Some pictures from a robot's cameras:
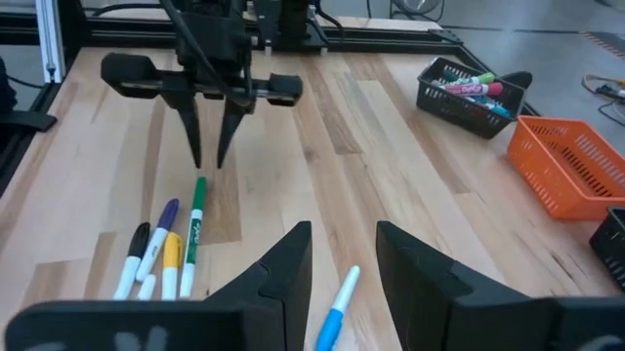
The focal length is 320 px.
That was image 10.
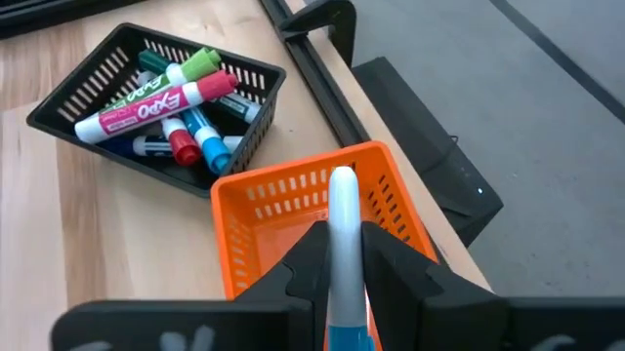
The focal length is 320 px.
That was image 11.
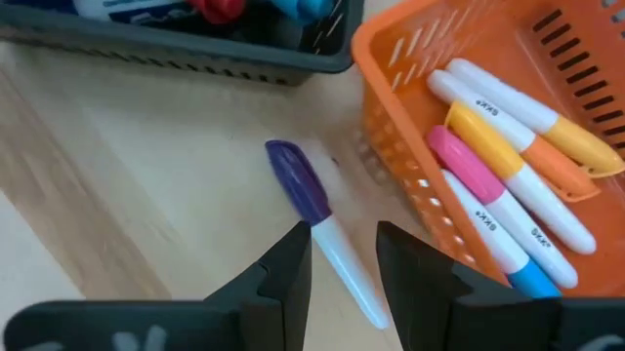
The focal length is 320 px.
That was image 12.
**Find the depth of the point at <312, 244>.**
The point at <312, 244> sits about 0.135 m away.

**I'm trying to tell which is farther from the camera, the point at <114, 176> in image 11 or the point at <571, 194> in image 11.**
The point at <571, 194> in image 11 is further.

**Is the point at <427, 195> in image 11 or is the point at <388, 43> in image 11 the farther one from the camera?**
The point at <388, 43> in image 11 is farther.

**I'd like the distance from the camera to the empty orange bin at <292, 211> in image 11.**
I'd say 0.233 m.

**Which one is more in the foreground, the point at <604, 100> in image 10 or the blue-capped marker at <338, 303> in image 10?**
The blue-capped marker at <338, 303> in image 10 sits closer.

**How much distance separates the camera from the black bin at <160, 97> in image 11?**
0.230 m from the camera.

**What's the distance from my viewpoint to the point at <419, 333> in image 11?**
Around 0.060 m.

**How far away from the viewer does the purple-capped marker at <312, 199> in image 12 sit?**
Somewhere near 0.127 m.

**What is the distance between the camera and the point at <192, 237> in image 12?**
Maybe 0.132 m.

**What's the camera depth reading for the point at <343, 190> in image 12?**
Around 0.139 m.

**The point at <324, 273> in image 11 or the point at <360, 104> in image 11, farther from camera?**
The point at <360, 104> in image 11, by depth.

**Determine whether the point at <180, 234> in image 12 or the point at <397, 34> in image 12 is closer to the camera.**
The point at <397, 34> in image 12, by the look of it.

